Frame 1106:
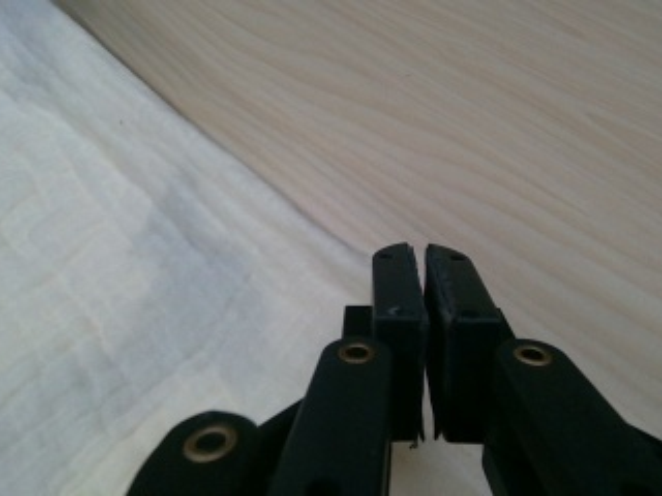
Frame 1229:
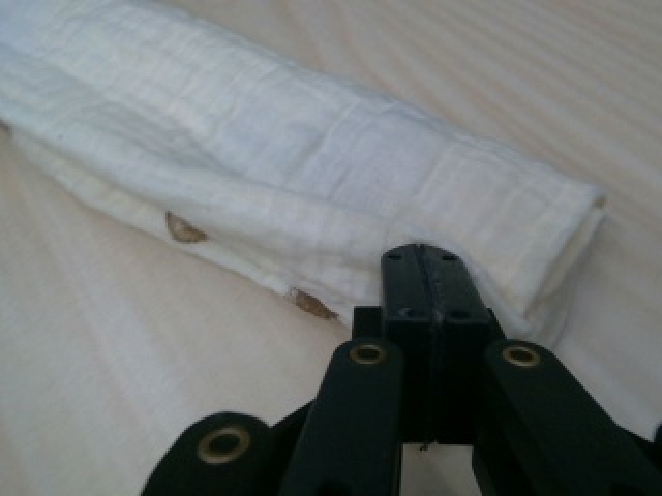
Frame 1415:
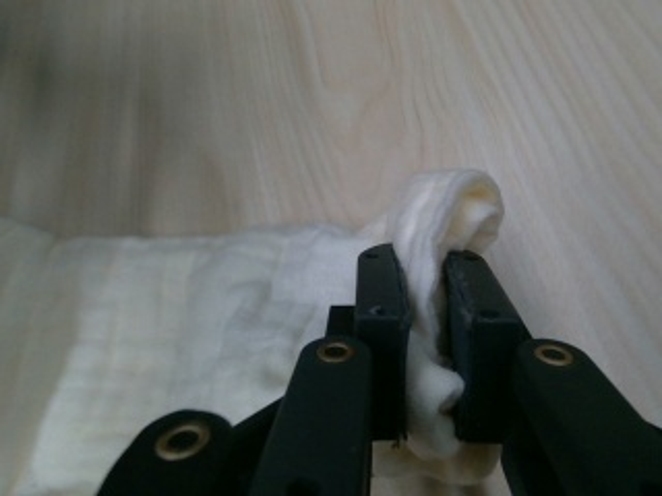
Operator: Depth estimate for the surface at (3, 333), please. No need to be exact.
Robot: ~151 mm
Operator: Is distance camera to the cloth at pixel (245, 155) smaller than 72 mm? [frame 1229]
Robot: No
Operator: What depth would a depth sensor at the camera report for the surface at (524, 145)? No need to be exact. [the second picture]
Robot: ~135 mm
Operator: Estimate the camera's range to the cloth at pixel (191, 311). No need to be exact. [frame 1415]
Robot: ~119 mm
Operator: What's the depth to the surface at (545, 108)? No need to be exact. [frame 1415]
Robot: ~153 mm
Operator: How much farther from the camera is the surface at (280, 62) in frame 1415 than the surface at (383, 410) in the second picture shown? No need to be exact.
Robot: 126 mm
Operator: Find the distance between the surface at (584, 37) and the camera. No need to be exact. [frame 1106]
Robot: ~233 mm
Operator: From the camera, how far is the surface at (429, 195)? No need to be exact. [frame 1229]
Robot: ~109 mm
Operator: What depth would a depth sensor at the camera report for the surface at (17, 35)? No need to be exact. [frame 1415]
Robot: ~220 mm
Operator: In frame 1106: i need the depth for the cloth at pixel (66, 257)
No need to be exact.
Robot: ~176 mm
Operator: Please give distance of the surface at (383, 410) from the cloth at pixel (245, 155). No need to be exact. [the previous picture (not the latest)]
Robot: ~91 mm
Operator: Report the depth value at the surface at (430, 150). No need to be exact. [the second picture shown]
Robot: ~119 mm
